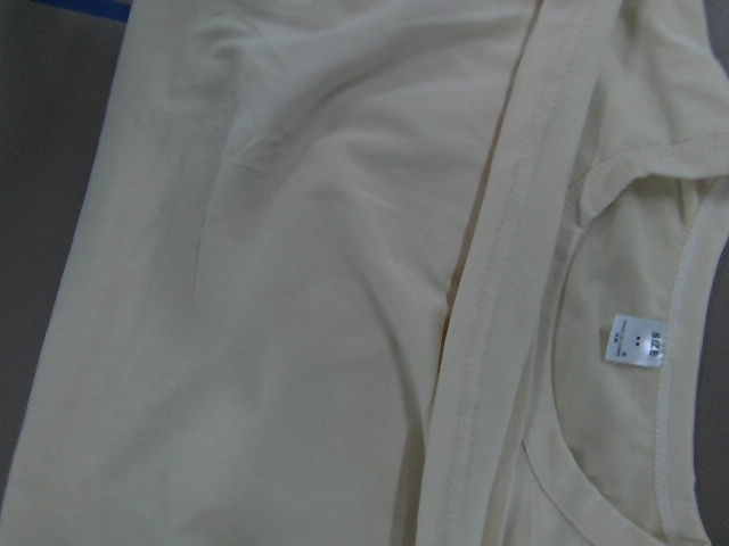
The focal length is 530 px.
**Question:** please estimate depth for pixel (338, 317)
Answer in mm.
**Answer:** Estimated at 241 millimetres.

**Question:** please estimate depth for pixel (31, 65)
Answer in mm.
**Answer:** Estimated at 276 millimetres.

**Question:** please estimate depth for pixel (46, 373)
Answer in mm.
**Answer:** Estimated at 260 millimetres.

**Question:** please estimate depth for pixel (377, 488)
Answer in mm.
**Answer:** Estimated at 236 millimetres.

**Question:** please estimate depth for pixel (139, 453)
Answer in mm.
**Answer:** Estimated at 252 millimetres.

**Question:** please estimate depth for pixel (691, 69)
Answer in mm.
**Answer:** Estimated at 242 millimetres.

